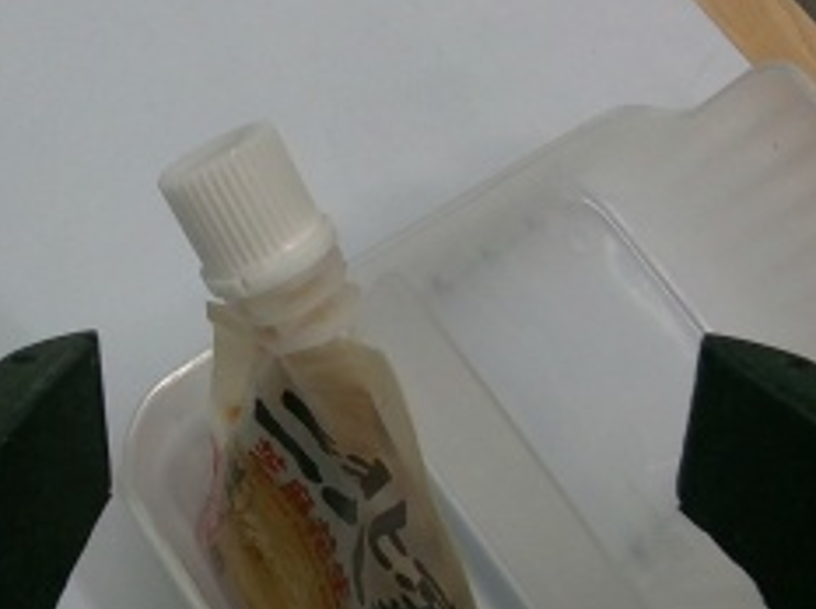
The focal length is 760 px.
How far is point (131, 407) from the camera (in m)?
0.24
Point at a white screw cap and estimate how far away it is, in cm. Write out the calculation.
Location: (243, 211)
Opposite edges: (212, 141), (283, 282)
Apparent size = √((283 − 212)² + (282 − 141)²) = 158 px
Actual size ≈ 1.9 cm
Depth = focal length × actual size / apparent size = 760 × 1.9 / 158 = 9.1 cm
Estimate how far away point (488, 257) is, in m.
0.29
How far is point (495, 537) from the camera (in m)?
0.26
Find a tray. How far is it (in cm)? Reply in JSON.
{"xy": [814, 222], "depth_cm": 25.1}
